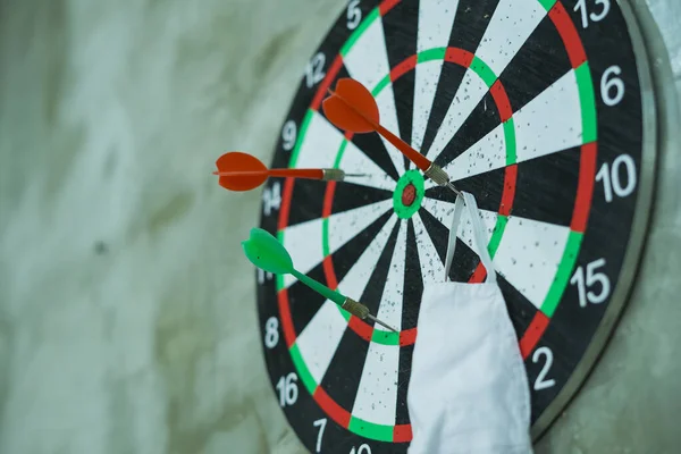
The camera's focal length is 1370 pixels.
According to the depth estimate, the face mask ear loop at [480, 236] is 88.8 cm from the camera.
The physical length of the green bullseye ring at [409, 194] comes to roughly 3.5 cm.
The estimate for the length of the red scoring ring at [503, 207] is 20.8 cm.
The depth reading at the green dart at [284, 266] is 93.1 cm.
